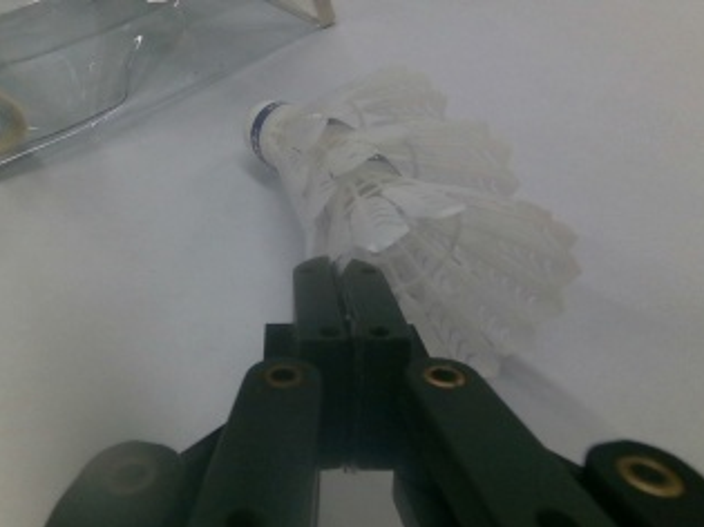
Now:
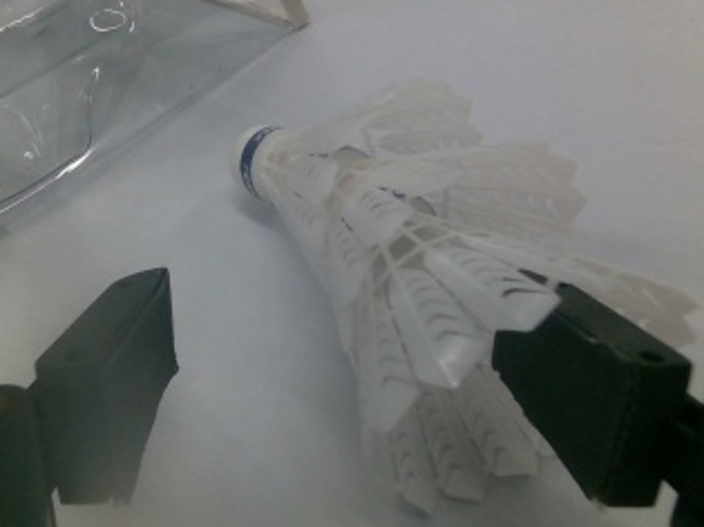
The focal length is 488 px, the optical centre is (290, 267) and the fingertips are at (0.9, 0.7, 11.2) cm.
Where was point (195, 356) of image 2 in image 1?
[187, 279]
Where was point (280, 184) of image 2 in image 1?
[281, 143]
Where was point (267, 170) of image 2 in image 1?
[273, 134]
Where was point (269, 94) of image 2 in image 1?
[288, 79]
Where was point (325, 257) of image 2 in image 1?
[307, 194]
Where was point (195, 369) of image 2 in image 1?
[186, 289]
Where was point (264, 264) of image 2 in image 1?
[258, 216]
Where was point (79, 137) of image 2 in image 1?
[116, 93]
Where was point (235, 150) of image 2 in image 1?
[249, 118]
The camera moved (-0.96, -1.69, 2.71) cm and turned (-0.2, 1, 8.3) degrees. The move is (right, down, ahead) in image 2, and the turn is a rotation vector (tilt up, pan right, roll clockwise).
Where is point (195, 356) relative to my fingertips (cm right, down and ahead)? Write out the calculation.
Match in image 1: (187, 279)
Lens distortion: small
Without the rotation = (187, 279) rotated by (0.2, -1, -8.3) degrees = (181, 293)
Parallax in y = 293 - 356 = -63 px
Pixels from centre = 293 - 267 = 26 px
Depth = (focal length * move down - pixels from centre * move ahead) / parallax = (488 * (-1.69) - 26 * 2.71) / (-63) = (-824.72 - 70.46) / (-63) = -895.18 / (-63) = 14.2 cm
Right of the camera = (x - centre x) * depth / focal length = (195 - 290) * 14.2 / 488 = -2.8 cm
Down from the camera = (y - centre y) * depth / focal length = (356 - 267) * 14.2 / 488 = 2.6 cm
From the fingertips = (right, down, depth) - fingertips = (-2.8, 2.6, 14.2) - (0.9, 0.7, 11.2) = (-3.7, 1.9, 3.0) cm
Would closing now pinch that exact spot? no
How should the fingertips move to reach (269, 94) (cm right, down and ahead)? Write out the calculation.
Match in image 1: (288, 79)
Lens distortion: small
Without the rotation = (288, 79) rotated by (0.2, -1, -8.3) degrees = (252, 80)
Parallax in x = 252 - 269 = -17 px
Pixels from centre = 252 - 290 = -38 px
Depth = (focal length * move right - pixels from centre * move ahead) / parallax = (488 * (-0.96) - (-38) * 2.71) / (-17) = (-468.48 - (-102.98)) / (-17) = -365.5 / (-17) = 21.5 cm
Right of the camera = (x - centre x) * depth / focal length = (269 - 290) * 21.5 / 488 = -0.9 cm
Down from the camera = (y - centre y) * depth / focal length = (94 - 267) * 21.5 / 488 = -7.6 cm
From the fingertips = (right, down, depth) - fingertips = (-0.9, -7.6, 21.5) - (0.9, 0.7, 11.2) = (-1.8, -8.3, 10.3) cm
Would closing now pinch that exact spot? no
